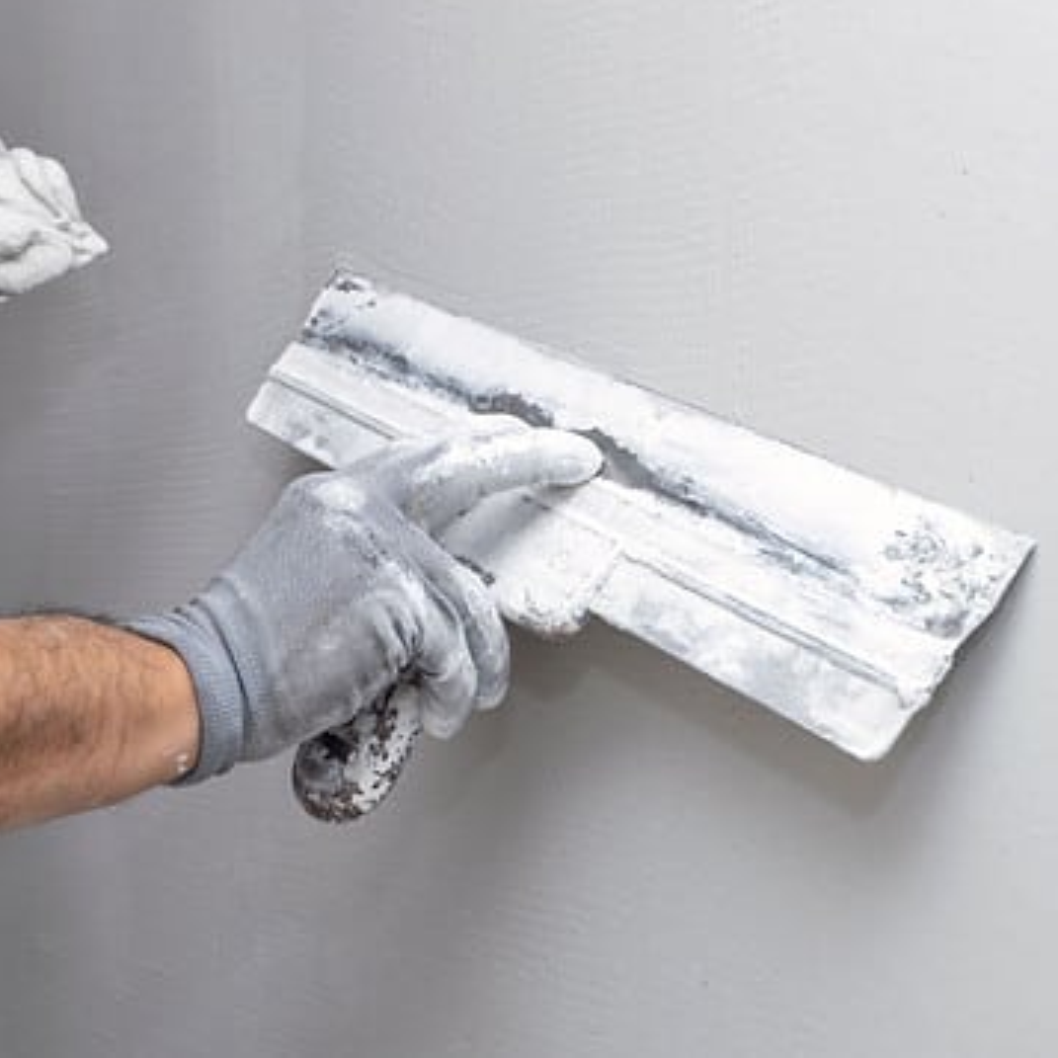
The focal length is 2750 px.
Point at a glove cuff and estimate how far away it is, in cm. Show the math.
Position in the image: (205, 686)
Edges: (182, 609), (226, 769)
Apparent span = √((226 - 182)² + (769 - 609)²) = 166 px
Real span ≈ 5.9 cm
Distance from the camera = focal length × real span / apparent span = 2750 × 5.9 / 166 = 97.7 cm
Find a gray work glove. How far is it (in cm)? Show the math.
Position in the image: (360, 597)
Edges: (188, 780), (579, 437)
Apparent span = √((579 - 188)² + (780 - 437)²) = 520 px
Real span ≈ 18.9 cm
Distance from the camera = focal length × real span / apparent span = 2750 × 18.9 / 520 = 100.0 cm
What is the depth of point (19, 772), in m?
0.930
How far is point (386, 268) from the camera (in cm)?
115.4
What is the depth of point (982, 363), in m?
0.934
